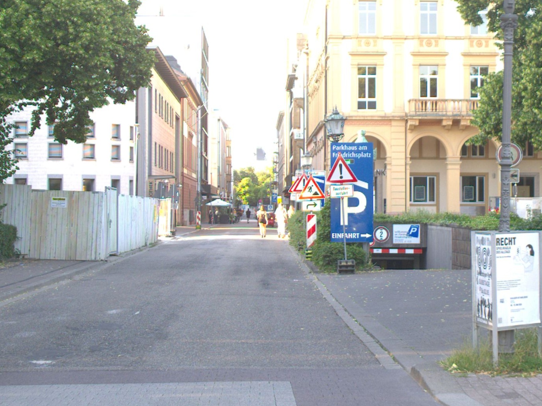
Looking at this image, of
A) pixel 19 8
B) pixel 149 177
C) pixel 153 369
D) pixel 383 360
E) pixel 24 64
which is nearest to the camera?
pixel 153 369

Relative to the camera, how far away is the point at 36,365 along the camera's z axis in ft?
47.1

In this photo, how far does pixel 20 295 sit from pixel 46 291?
2.64m

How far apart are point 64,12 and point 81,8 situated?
0.46 meters

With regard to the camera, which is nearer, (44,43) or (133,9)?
(44,43)

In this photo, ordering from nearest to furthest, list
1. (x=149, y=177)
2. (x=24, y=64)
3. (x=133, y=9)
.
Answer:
(x=24, y=64) < (x=133, y=9) < (x=149, y=177)

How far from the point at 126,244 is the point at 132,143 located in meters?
34.8

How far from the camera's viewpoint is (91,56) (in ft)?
111

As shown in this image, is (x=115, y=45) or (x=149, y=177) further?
(x=149, y=177)

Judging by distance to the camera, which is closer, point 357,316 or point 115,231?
point 357,316

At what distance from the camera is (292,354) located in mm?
15346

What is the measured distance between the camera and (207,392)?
11796 millimetres

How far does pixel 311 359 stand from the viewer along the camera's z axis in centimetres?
1482

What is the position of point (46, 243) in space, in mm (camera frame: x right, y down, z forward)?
(-6530, 1180, 39359)

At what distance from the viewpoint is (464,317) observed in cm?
2048

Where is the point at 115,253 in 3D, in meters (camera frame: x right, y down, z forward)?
(-4.65, 1.50, 40.59)

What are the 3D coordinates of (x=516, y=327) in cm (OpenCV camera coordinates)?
(224, 112, 1230)

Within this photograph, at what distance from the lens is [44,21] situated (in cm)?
3358

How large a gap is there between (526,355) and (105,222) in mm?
27579

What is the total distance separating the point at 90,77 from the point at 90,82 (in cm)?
15

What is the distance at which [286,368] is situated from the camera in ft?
45.9

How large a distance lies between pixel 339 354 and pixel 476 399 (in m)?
4.19

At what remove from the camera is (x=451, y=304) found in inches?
917
